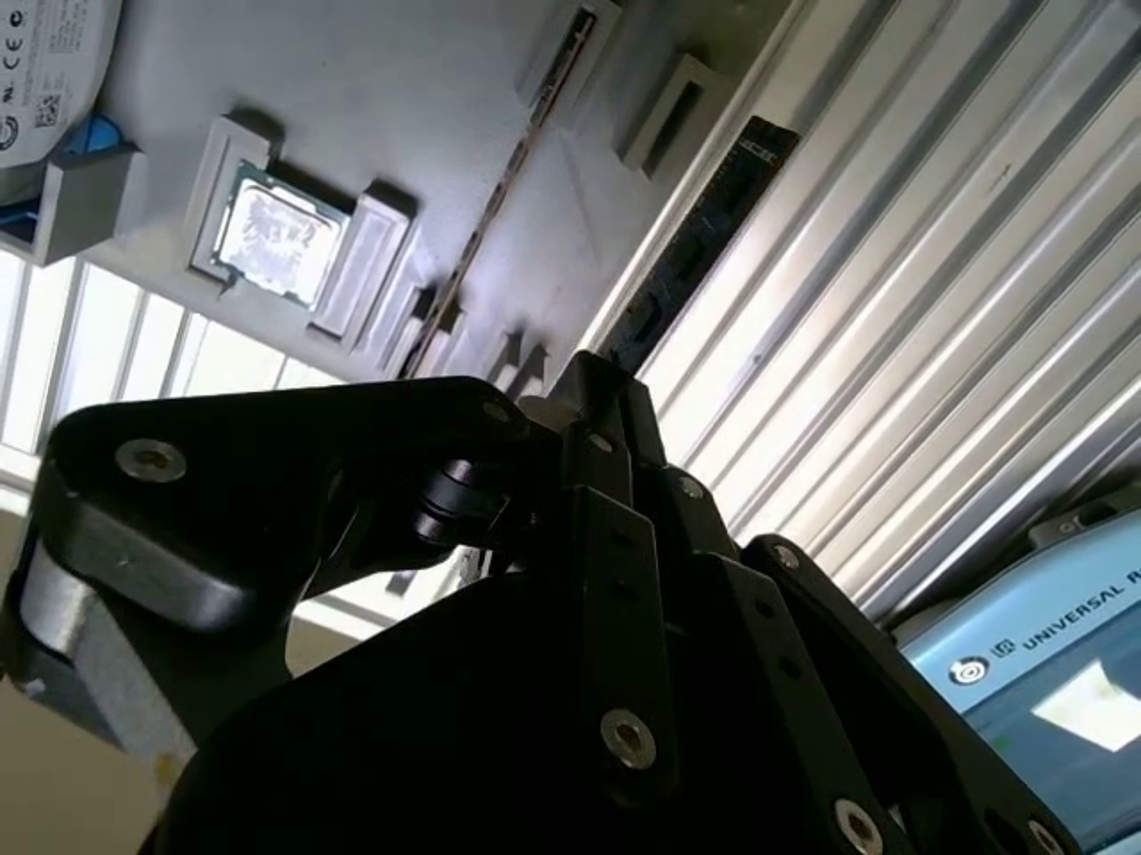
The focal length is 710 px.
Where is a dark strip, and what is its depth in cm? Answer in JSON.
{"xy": [699, 241], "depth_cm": 14.2}
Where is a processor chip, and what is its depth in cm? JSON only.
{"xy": [277, 241], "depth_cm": 23.1}
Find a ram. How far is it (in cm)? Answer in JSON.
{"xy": [510, 173], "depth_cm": 23.1}
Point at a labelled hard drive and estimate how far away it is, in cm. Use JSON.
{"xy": [54, 54], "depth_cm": 18.6}
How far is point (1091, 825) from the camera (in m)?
0.378
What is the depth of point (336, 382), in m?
0.277
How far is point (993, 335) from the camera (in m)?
0.269
